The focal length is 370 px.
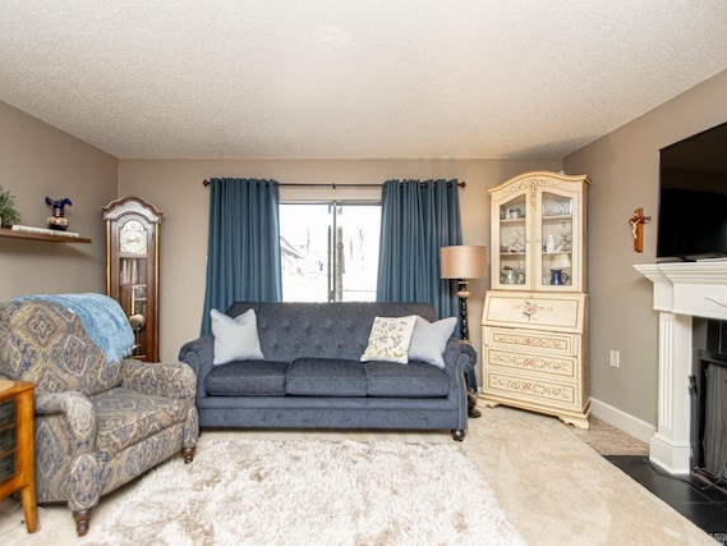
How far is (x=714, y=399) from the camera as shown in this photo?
226cm

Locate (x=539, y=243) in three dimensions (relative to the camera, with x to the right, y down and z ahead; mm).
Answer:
(1608, -268, 3430)

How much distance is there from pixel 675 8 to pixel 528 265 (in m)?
2.09

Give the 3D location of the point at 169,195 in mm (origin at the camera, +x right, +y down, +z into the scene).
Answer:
(-2073, -831, 3929)

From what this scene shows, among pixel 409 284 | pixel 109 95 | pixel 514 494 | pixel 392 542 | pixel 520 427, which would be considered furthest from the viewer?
pixel 409 284

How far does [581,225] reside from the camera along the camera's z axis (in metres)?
3.26

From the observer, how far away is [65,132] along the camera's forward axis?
126 inches

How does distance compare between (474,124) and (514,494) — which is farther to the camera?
(474,124)

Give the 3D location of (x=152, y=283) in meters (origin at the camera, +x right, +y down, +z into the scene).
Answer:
(-2.04, 0.10, 3.56)

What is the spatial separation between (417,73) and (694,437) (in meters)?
2.84

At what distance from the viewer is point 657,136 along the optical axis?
9.07ft

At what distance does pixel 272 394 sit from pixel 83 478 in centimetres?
122

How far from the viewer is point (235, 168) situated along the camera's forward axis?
13.0ft

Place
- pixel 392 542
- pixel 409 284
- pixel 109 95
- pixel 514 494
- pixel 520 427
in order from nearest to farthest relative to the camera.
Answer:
pixel 392 542, pixel 514 494, pixel 109 95, pixel 520 427, pixel 409 284

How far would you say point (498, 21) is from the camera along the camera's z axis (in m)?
1.81

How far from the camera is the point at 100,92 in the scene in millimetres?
2503

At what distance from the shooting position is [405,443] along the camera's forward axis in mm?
2707

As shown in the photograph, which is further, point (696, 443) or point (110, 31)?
point (696, 443)

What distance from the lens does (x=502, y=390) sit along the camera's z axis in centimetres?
346

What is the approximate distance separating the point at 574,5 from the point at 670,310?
1920 millimetres

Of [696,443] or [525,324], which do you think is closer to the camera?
[696,443]

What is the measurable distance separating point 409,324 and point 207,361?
1.63 m

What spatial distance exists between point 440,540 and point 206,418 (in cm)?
186
